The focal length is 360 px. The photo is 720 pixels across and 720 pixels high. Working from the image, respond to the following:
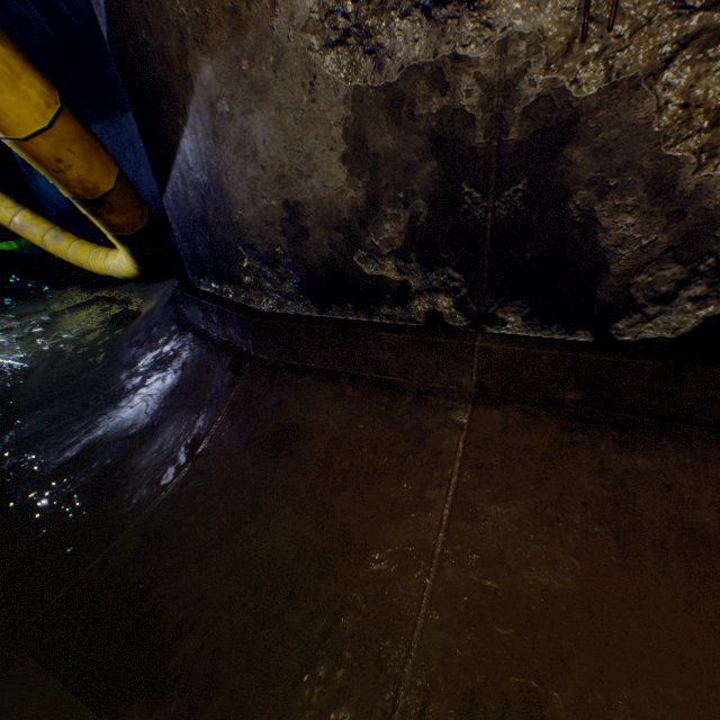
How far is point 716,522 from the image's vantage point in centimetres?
108

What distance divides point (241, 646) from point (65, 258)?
6116 millimetres

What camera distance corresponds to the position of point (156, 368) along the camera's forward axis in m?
2.41

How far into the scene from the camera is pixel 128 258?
363 centimetres

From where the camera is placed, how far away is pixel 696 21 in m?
0.90

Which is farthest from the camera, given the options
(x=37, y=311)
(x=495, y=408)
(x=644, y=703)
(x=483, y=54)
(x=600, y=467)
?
(x=37, y=311)

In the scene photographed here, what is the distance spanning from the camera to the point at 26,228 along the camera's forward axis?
16.7 ft

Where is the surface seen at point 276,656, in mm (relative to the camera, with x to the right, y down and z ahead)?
(-251, 886, 1076)

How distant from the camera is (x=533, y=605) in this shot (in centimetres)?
107

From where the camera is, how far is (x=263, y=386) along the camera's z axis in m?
1.87

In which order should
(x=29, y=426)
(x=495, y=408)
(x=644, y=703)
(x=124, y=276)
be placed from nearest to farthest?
(x=644, y=703)
(x=495, y=408)
(x=29, y=426)
(x=124, y=276)

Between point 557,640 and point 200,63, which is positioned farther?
point 200,63

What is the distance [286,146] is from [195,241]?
1074 millimetres

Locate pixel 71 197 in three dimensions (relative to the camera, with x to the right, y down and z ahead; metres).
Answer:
(-1.96, -1.10, 2.44)

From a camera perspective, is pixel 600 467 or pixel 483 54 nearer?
pixel 483 54

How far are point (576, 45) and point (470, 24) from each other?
0.31m

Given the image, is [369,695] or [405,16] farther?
[405,16]

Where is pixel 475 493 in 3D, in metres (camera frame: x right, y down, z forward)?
(0.42, 0.49, 1.31)

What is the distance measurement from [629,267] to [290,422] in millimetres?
1464

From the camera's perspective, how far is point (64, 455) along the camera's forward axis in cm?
199

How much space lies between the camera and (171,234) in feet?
17.9

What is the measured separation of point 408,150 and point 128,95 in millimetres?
1830

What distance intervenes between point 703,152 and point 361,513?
1.55 m
